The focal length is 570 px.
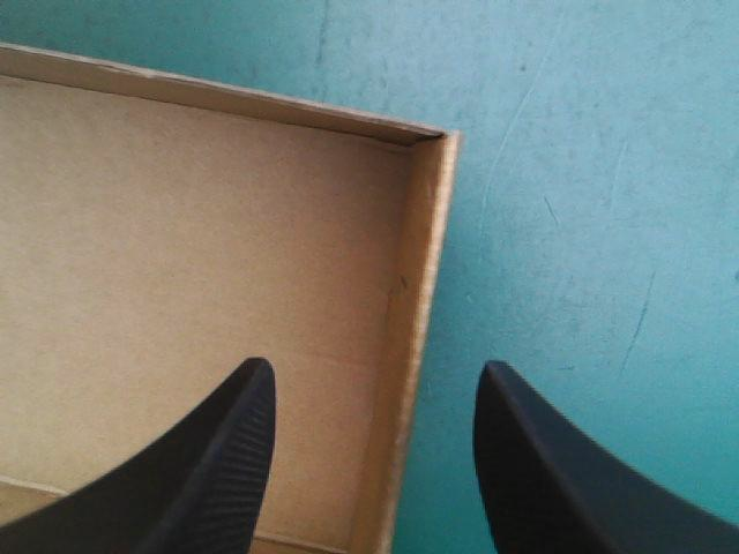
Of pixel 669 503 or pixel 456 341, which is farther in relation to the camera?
pixel 456 341

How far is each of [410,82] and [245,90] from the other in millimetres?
77

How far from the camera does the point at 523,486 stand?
9.0cm

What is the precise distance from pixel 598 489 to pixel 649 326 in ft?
0.57

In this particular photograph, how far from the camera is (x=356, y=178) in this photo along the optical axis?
0.23m

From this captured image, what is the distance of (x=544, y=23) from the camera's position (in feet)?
0.72

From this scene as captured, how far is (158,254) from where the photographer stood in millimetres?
239

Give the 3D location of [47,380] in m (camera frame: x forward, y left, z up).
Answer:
(0.247, 0.138, -0.056)

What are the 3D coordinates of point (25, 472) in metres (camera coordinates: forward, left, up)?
(0.253, 0.150, -0.098)

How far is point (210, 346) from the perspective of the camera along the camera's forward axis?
0.24 m

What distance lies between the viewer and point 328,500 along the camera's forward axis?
9.62 inches

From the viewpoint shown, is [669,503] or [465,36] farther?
[465,36]

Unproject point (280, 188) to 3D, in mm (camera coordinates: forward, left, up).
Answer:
(232, 36, 25)

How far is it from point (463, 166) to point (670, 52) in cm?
8.6

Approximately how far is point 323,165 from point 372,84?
0.122 ft

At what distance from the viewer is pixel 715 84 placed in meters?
0.21

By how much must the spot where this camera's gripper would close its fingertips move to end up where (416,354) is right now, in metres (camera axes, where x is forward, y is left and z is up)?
(0.048, -0.013, 0.001)

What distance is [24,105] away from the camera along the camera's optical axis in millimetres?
237

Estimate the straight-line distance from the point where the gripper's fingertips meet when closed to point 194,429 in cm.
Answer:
4.4

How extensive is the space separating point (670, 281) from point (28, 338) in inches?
10.45

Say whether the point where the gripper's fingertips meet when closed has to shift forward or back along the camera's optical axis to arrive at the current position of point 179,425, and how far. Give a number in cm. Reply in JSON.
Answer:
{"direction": "back", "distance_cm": 3.2}

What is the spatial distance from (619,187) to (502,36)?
0.07m

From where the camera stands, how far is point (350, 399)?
9.42 inches

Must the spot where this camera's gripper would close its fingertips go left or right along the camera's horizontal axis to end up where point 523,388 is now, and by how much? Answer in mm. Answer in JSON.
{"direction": "right", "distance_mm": 27}

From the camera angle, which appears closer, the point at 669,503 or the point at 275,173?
the point at 669,503
